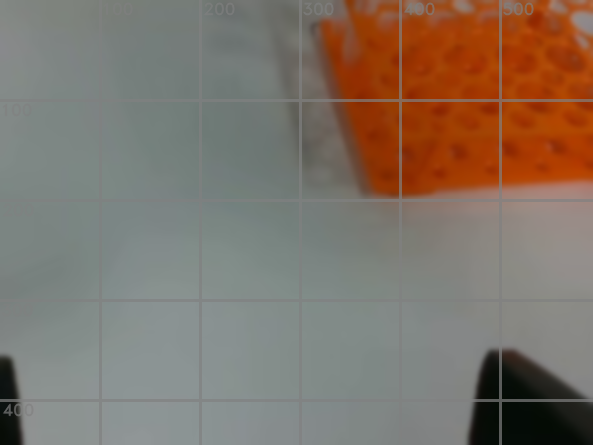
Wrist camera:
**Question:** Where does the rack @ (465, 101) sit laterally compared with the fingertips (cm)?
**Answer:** 14 cm right

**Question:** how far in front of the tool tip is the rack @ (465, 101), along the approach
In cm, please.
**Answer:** about 35 cm

